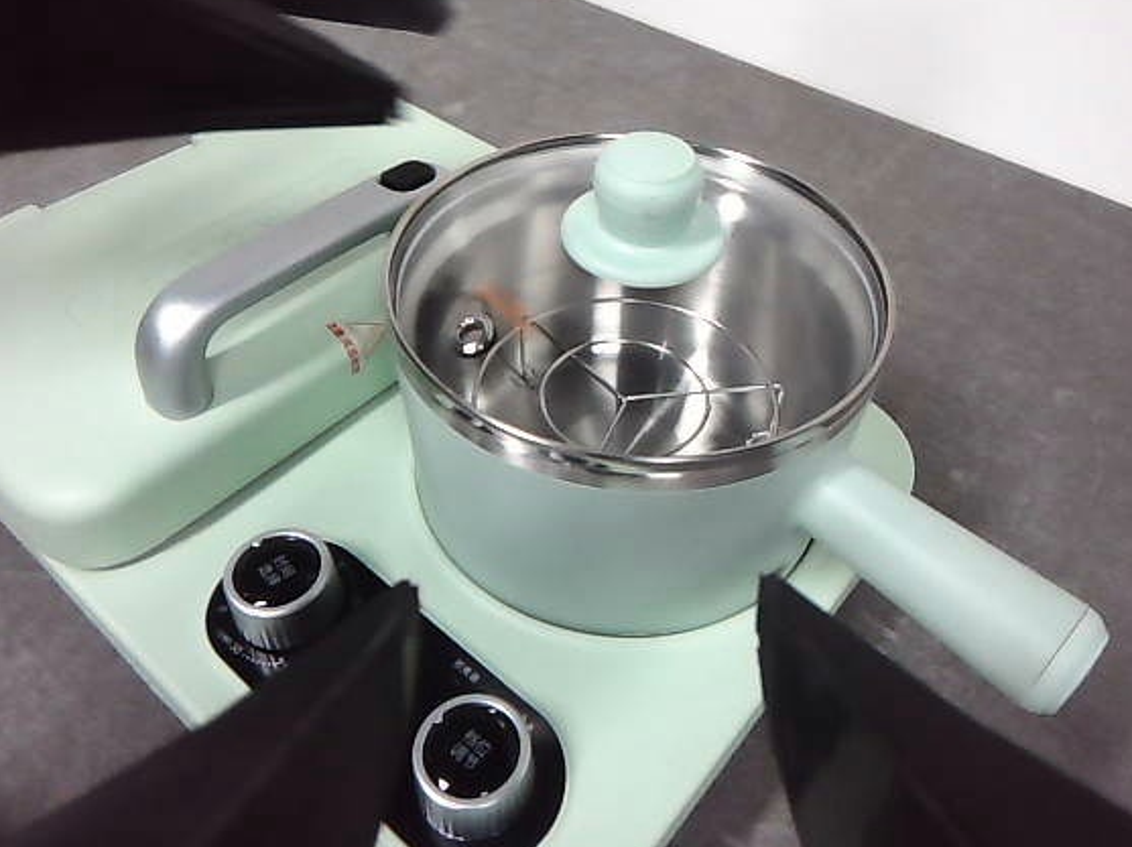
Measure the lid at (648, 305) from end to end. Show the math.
True span ≈ 15.3 cm
Edge pixels: (388, 302), (890, 309)
Span in pixels = sqrt((890 - 388)^2 + (309 - 302)^2) = 502 px
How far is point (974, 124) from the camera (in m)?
0.631
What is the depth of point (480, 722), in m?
0.259
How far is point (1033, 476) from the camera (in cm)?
42.8
